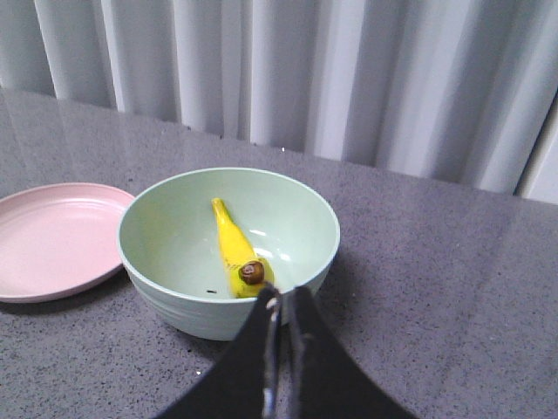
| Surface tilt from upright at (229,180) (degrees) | 16 deg |
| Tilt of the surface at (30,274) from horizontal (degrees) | 3 deg |
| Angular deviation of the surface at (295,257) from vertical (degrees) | 34 deg |
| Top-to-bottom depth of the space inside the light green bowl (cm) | 8.6 centimetres |
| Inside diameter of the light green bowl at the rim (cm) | 18.6 centimetres |
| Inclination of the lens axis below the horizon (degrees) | 34 deg |
